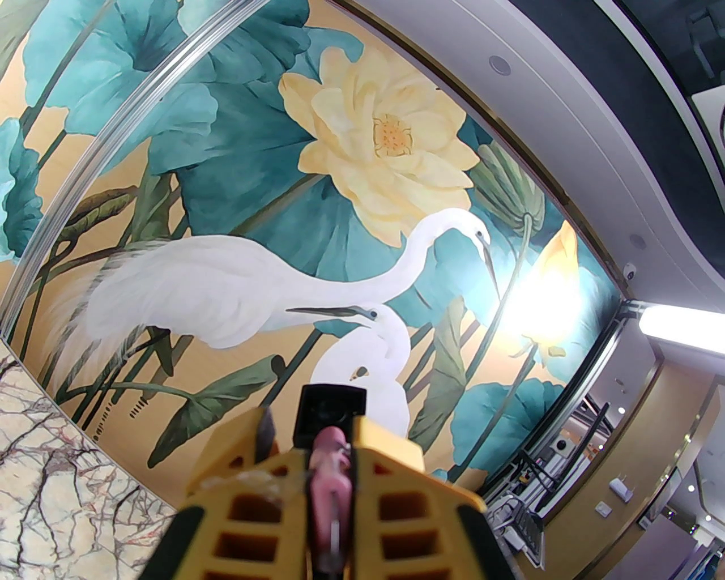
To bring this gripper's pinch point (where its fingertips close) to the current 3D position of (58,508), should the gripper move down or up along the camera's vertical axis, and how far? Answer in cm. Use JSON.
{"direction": "down", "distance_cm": 29.6}

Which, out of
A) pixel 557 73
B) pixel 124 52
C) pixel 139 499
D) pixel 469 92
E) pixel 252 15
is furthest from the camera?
pixel 469 92

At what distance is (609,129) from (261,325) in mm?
1782

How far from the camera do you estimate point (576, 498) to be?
2.27 m

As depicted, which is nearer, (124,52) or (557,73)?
(124,52)

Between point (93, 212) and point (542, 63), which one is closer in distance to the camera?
point (93, 212)

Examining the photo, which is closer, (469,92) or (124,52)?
(124,52)

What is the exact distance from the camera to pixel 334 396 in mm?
221

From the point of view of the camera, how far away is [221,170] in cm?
60.0

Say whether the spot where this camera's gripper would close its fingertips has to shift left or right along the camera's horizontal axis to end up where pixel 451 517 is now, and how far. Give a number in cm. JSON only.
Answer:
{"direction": "right", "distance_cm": 2.8}

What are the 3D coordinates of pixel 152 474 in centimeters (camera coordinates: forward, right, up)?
(61.0, -35.0, -39.1)

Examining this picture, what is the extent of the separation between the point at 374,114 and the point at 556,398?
2.253ft

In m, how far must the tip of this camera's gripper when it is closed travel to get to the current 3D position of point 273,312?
0.54

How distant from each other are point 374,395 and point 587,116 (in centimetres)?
169.1

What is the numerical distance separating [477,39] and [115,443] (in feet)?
7.05

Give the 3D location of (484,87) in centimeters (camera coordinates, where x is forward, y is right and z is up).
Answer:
(182.3, 89.5, 109.5)

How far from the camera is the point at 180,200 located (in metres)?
0.60

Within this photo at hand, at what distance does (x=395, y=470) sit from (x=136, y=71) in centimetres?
66.9

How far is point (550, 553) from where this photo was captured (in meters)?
2.02

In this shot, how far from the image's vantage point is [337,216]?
0.62 meters

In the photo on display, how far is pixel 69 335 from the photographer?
0.59 m

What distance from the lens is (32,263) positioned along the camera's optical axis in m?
0.56

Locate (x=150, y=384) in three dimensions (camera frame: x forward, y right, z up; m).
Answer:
(0.607, -0.322, -0.191)

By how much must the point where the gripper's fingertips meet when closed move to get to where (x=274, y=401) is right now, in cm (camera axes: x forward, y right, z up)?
(53.6, -8.8, -16.8)

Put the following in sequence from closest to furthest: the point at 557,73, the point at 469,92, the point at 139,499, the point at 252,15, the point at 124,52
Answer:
the point at 124,52, the point at 139,499, the point at 252,15, the point at 557,73, the point at 469,92

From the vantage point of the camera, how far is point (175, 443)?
0.61m

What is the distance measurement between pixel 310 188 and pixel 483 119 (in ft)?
6.36
